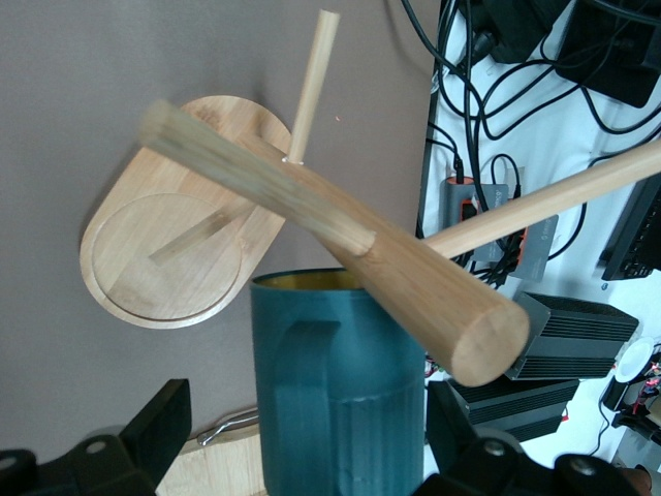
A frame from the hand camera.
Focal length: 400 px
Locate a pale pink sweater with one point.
There isn't a pale pink sweater in this view.

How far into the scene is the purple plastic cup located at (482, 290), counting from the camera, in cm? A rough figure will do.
No purple plastic cup in view, so I can't say.

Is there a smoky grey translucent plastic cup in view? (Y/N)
N

How far is the cup located at (341, 393) from where the picture was taken, in cm? A rough figure will do.
Approximately 14 cm

Check the photo: how much farther is point (546, 41) than point (294, 175), in cm? A rough figure will do.
Approximately 22 cm

